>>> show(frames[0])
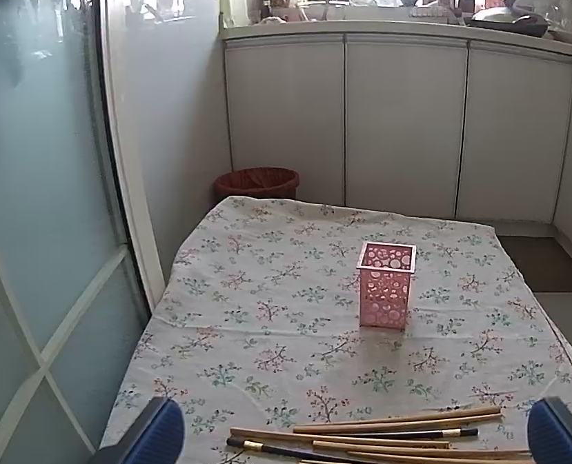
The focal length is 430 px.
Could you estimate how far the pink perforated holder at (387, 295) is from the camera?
22.2in
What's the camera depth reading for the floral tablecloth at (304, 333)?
23.4in
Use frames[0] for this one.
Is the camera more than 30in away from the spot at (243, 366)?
no
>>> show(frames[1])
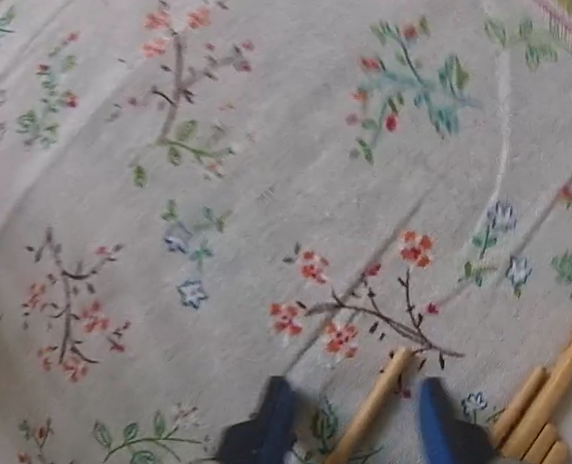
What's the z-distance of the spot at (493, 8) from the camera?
5.0in
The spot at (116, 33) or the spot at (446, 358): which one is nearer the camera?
the spot at (446, 358)
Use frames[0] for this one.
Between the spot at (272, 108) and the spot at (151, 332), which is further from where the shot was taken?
the spot at (272, 108)
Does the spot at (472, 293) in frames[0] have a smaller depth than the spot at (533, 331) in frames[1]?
no
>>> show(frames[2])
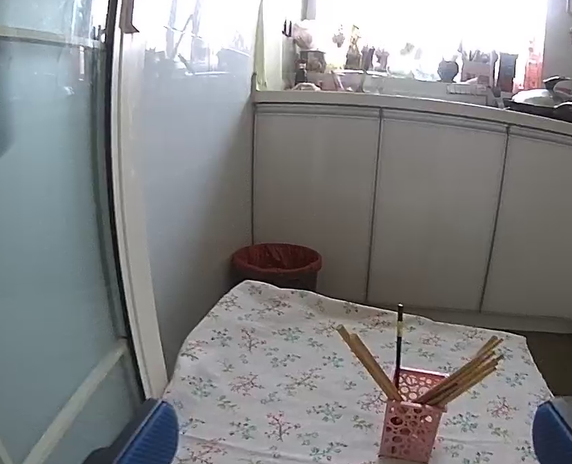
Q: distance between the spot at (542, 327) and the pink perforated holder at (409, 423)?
45.9in
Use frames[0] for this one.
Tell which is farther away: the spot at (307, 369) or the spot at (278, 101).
the spot at (278, 101)
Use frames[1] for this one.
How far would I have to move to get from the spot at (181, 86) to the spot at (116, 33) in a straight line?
1.8in
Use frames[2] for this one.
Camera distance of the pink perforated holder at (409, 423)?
17.9in
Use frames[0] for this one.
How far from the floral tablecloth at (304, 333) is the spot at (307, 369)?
3.0in
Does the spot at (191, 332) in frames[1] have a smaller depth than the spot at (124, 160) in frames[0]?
yes
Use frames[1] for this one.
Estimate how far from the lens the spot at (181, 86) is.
5.5in
